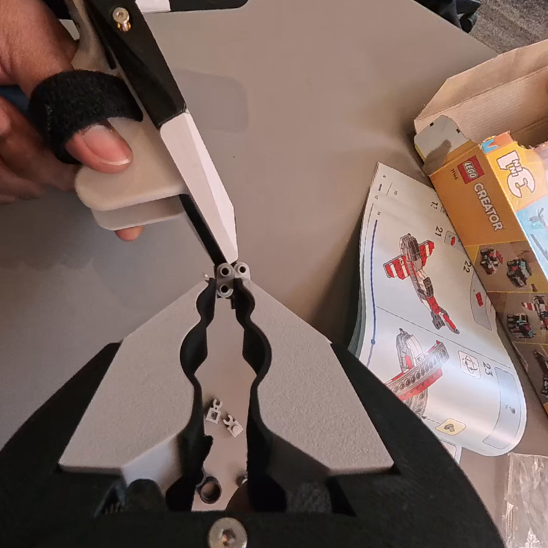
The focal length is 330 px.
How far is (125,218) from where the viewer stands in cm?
16.6

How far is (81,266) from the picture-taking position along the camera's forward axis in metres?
0.20

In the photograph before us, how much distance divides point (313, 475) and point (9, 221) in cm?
22.2

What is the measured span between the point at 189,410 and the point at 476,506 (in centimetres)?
5.7

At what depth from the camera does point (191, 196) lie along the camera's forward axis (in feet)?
0.50

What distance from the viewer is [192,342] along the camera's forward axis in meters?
0.10

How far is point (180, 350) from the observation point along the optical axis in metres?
0.09

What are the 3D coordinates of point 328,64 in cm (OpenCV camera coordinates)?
(3.9, -16.3, 29.3)

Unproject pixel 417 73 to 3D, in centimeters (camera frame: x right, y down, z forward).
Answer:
(11.7, -16.6, 32.3)

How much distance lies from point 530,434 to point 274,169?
11.64 inches

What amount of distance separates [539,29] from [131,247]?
213.3 centimetres

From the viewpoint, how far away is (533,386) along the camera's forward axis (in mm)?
296

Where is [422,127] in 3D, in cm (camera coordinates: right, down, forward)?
(11.4, -11.4, 30.0)

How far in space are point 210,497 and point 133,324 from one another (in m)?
0.12

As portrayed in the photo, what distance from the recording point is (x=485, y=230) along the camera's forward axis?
280 millimetres

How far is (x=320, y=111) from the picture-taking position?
28.2cm

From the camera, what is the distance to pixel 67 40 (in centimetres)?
13.9
